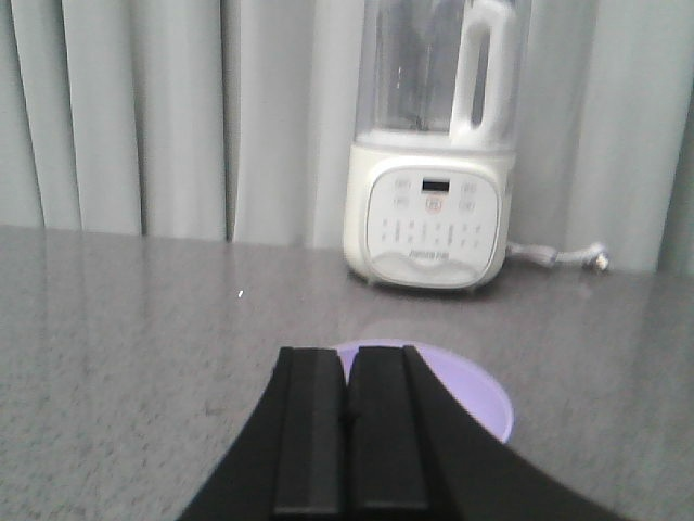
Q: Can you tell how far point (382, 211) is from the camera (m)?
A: Around 0.61 meters.
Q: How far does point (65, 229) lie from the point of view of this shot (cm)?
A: Around 84 centimeters.
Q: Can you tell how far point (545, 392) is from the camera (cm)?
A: Around 45 centimeters.
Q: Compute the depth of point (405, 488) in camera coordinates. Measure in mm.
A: Around 73 millimeters.
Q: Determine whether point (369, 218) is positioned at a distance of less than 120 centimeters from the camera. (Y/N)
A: Y.
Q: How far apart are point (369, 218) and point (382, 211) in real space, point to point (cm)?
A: Around 2 centimeters.
